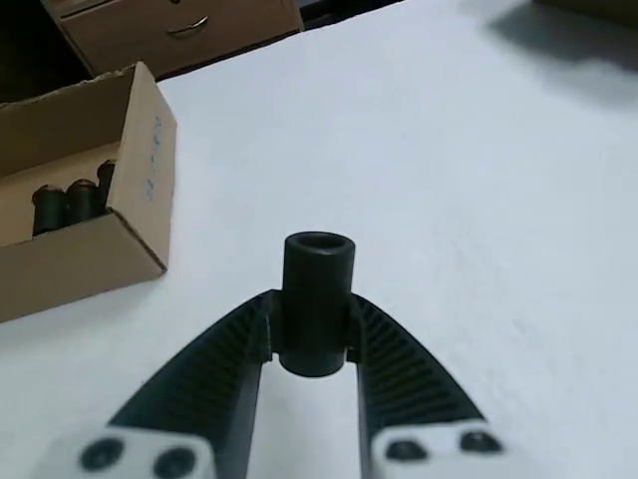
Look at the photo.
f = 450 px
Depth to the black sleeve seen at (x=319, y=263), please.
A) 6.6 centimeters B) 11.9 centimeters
B
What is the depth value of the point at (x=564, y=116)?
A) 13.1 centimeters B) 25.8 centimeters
B
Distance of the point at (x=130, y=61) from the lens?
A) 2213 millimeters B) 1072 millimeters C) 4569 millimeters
B
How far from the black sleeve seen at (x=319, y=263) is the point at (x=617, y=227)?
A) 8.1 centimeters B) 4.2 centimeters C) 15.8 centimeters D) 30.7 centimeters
C
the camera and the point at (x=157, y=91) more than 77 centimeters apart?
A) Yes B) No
B
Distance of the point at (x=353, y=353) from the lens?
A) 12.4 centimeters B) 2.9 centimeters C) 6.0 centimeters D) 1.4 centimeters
A
